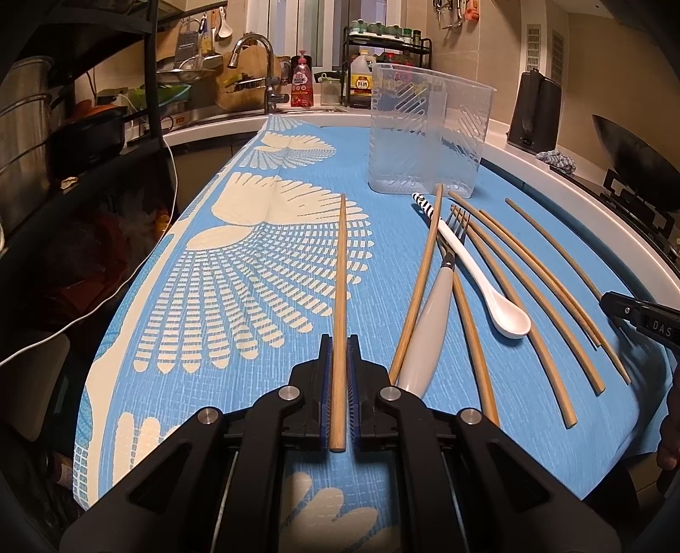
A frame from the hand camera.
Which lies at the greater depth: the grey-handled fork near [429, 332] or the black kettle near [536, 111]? the black kettle
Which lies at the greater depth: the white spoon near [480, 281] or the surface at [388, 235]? the surface at [388, 235]
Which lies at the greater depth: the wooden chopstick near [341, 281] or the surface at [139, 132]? the surface at [139, 132]
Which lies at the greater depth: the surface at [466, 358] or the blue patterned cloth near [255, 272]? the blue patterned cloth near [255, 272]
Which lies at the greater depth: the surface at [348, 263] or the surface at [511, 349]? the surface at [348, 263]
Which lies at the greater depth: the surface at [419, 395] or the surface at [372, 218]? the surface at [372, 218]
